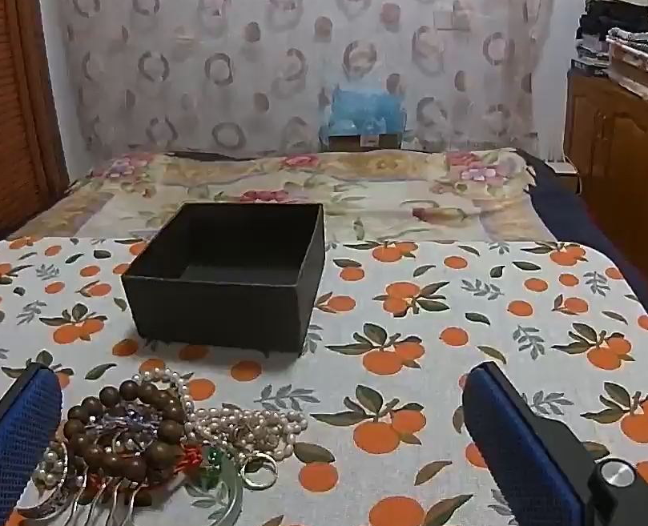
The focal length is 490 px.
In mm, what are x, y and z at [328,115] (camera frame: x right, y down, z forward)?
(30, -675, 2205)

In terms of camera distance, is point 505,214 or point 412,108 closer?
point 505,214

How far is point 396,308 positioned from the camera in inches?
15.15

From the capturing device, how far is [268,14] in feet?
6.498

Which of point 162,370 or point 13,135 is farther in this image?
point 13,135

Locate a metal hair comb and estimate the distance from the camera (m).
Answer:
(90,511), 0.223 m

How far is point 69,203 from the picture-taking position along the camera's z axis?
124.8 centimetres

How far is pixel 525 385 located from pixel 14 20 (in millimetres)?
1509

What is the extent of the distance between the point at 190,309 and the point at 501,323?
0.231m

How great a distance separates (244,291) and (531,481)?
26.0 cm

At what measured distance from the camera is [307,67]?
82.72 inches

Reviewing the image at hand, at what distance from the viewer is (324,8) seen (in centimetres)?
197.1

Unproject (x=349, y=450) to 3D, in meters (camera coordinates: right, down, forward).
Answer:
(0.017, 0.107, 0.269)

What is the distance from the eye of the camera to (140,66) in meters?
2.089

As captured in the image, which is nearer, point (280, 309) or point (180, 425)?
point (180, 425)

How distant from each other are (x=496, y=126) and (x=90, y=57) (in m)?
1.971

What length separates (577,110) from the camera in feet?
6.522

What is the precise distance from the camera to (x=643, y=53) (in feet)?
4.423

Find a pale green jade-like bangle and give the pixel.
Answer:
[187,525]
